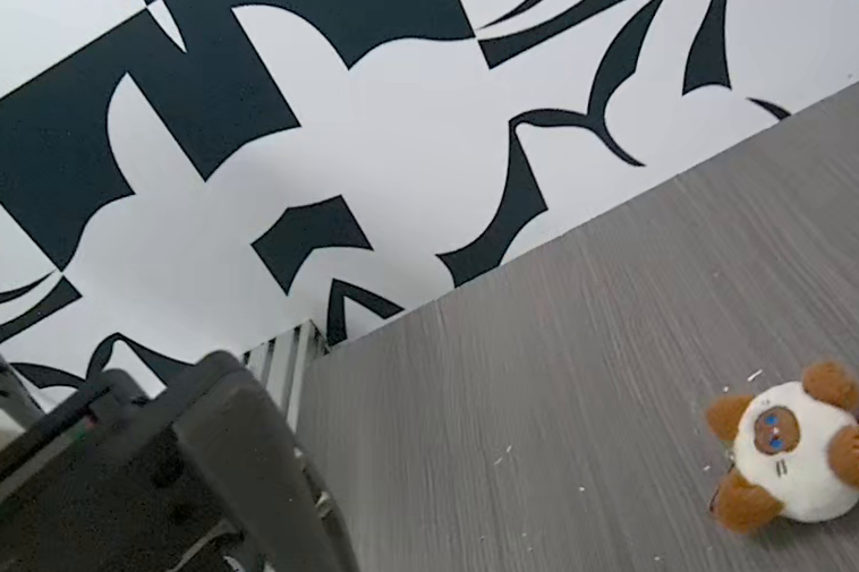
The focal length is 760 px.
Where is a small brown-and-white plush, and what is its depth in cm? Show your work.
Location: (821, 450)
Edge pixels: (801, 376), (847, 513)
Size in the image = √((847 - 801)² + (513 - 376)²) = 145 px
Real size ≈ 6.8 cm
Depth = focal length × real size / size in the image = 760 × 6.8 / 145 = 35.6 cm
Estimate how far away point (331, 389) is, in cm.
66.3
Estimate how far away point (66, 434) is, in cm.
17.2
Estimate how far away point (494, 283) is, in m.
0.661
